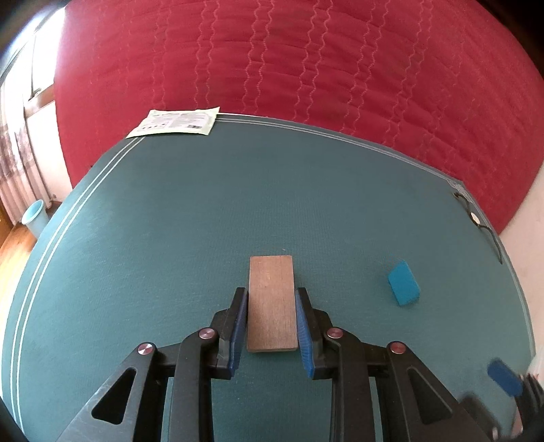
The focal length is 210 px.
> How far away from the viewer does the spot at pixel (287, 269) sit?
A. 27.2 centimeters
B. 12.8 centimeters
B
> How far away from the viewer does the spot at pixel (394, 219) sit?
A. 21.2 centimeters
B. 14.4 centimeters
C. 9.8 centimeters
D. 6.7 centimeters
A
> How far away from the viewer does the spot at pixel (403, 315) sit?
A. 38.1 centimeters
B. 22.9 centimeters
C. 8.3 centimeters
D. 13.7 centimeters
D
